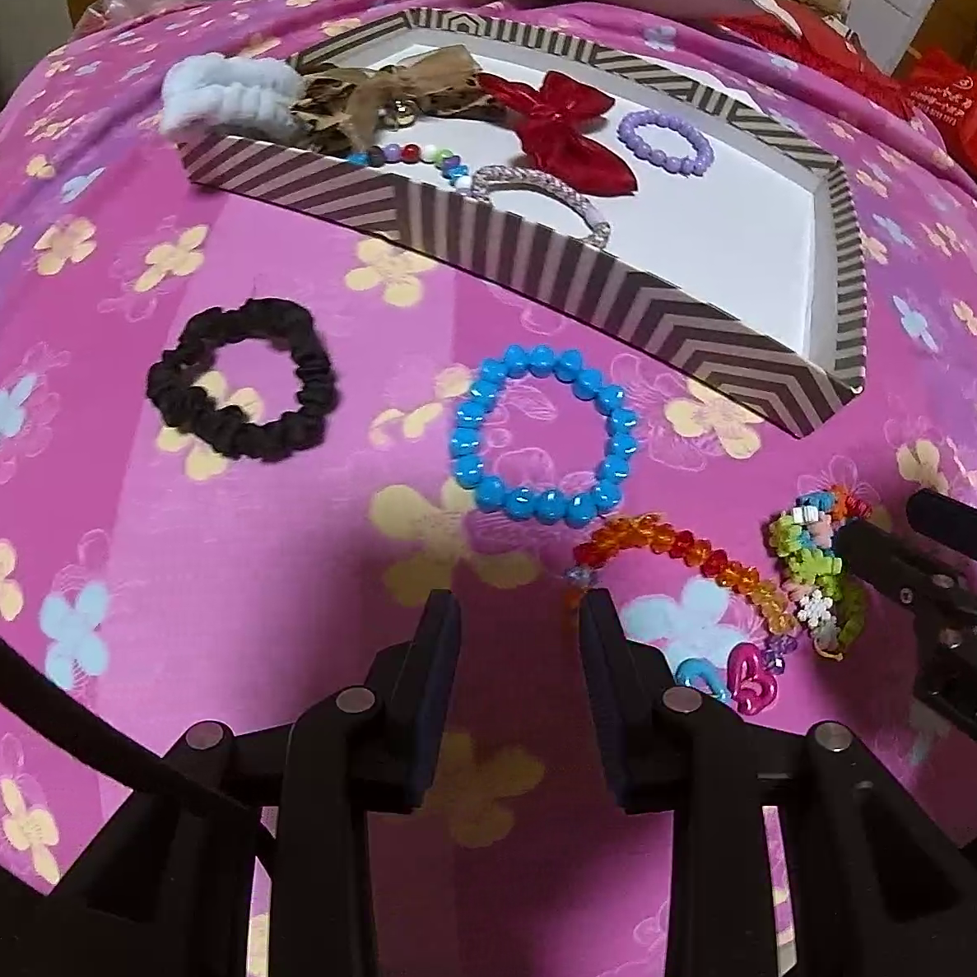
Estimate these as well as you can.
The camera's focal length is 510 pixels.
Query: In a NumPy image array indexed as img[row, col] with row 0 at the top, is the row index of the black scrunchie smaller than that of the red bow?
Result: no
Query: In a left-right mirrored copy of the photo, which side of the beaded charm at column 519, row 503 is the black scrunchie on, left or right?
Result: right
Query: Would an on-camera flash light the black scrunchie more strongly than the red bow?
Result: yes
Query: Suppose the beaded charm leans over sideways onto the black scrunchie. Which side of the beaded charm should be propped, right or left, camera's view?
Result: left
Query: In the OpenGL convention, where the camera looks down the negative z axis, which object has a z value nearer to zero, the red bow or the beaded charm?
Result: the beaded charm
